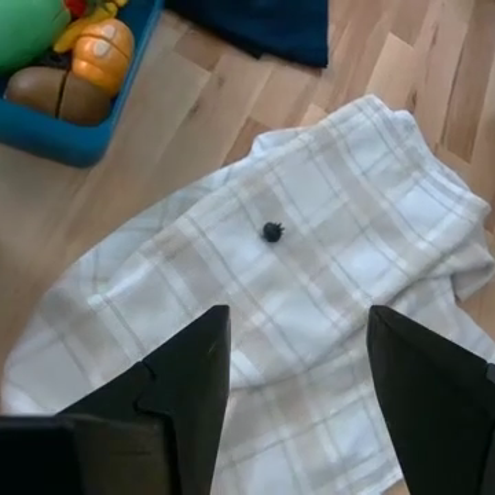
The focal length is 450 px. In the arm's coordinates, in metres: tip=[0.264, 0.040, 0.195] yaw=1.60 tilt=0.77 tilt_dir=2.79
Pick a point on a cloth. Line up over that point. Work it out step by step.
Cloth: pixel (381, 245)
Spot straight below the gripper: (177, 383)
Gap right in the picture ~ 0.157 m
Gap up in the picture ~ 0.112 m
Picture right, in the arm's axes = (cos(yaw), sin(yaw)) = (cos(1.60), sin(1.60)) = (-0.029, 1.000)
Picture up, in the arm's axes = (-sin(yaw), cos(yaw)) = (-1.000, -0.029)
Move = gap right * picture right + gap up * picture up = 0.157 * (-0.029, 1.000) + 0.112 * (-1.000, -0.029) = (-0.117, 0.154) m
Goal = tip + move = (0.264, 0.040) + (-0.117, 0.154) = (0.147, 0.194) m
Distance to move = sqrt((-0.117)**2 + 0.154**2) = 0.193 m
Already lined up (within 0.02 m)? 0.193 >= 0.02, so no
